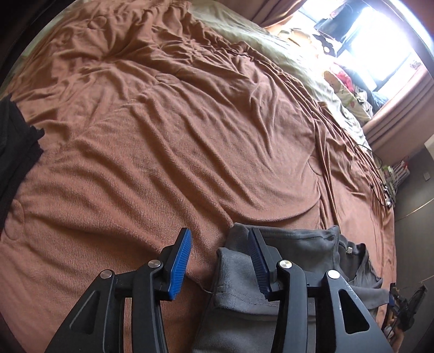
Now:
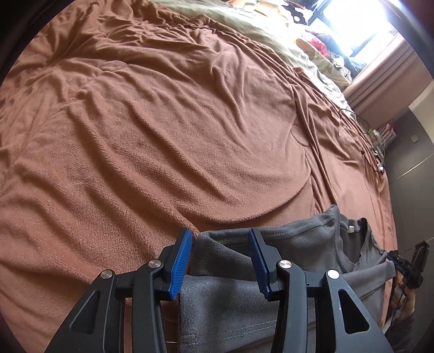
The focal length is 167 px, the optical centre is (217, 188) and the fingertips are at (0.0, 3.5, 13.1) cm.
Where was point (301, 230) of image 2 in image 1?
[306, 236]
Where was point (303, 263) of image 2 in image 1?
[304, 264]
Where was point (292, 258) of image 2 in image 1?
[294, 258]
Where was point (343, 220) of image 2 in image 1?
[343, 240]
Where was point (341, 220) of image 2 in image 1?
[341, 240]
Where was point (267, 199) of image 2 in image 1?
[283, 211]
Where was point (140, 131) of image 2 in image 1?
[194, 142]
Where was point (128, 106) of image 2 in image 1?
[185, 120]
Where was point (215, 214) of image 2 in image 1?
[245, 213]
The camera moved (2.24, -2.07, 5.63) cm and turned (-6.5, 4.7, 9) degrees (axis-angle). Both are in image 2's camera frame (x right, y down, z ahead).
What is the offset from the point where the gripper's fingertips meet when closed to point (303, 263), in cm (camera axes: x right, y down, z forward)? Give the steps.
In image 1: (304, 264)
Lens distortion: large, but it has little effect on this depth
With the camera's turn undone = (304, 264) rotated by (6.5, -4.7, -9) degrees = (293, 228)
Parallax in y = 228 − 263 = -35 px
Pixels from centre = 228 − 188 = 40 px
Depth = (focal length × move down − pixels from centre × move ahead) / parallax = (167 × (-2.07) − 40 × 5.63) / (-35) = (-345.69 − 225.2) / (-35) = -570.89 / (-35) = 16.3 cm
Right of the camera ≈ 10.1 cm
Down from the camera ≈ 8.8 cm
From the fingertips = (right, down, depth) − fingertips = (10.1, 8.8, 16.3) − (0.0, 3.5, 13.1) = (10.1, 5.3, 3.2) cm
If I closed now, would that point be between the fingertips? no
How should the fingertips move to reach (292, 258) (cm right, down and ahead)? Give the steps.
In image 1: (294, 258)
Lens distortion: large, but it has little effect on this depth
With the camera's turn undone = (294, 258) rotated by (6.5, -4.7, -9) degrees = (283, 224)
Parallax in y = 224 − 258 = -34 px
Pixels from centre = 224 − 188 = 36 px
Depth = (focal length × move down − pixels from centre × move ahead) / parallax = (167 × (-2.07) − 36 × 5.63) / (-34) = (-345.69 − 202.68) / (-34) = -548.37 / (-34) = 16.1 cm
Right of the camera ≈ 8.3 cm
Down from the camera ≈ 7.8 cm
From the fingertips = (right, down, depth) − fingertips = (8.3, 7.8, 16.1) − (0.0, 3.5, 13.1) = (8.3, 4.3, 3.0) cm
If I closed now, would that point be between the fingertips? no
